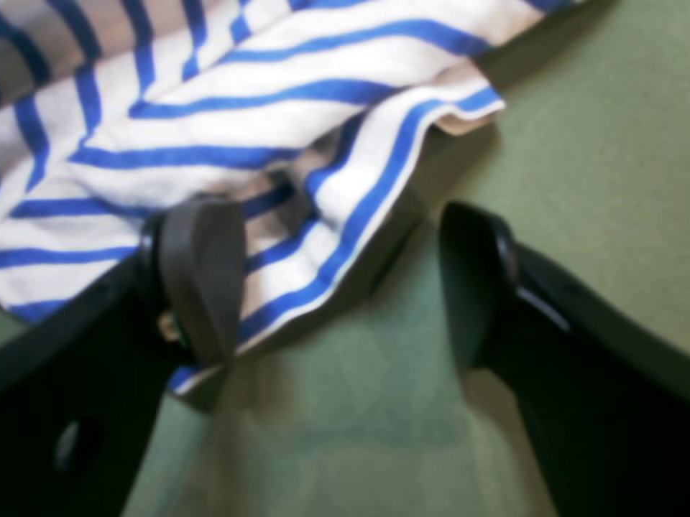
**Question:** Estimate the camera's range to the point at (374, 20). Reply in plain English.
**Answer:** The point at (374, 20) is at a depth of 12 centimeters.

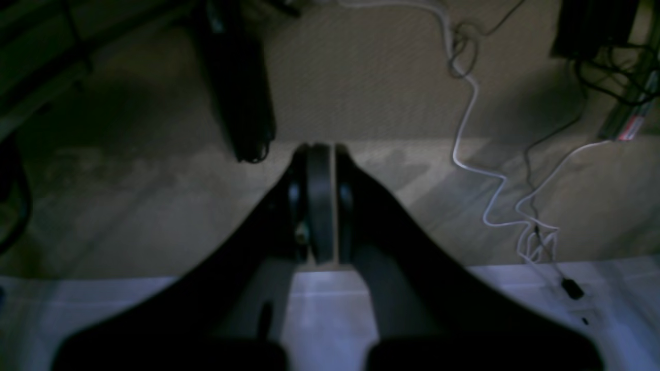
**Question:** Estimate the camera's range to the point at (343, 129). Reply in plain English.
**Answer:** The point at (343, 129) is at a depth of 20 centimeters.

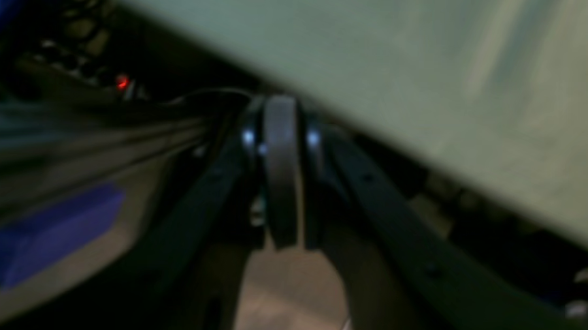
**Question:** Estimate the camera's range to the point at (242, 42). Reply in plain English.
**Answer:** The point at (242, 42) is at a depth of 16 centimeters.

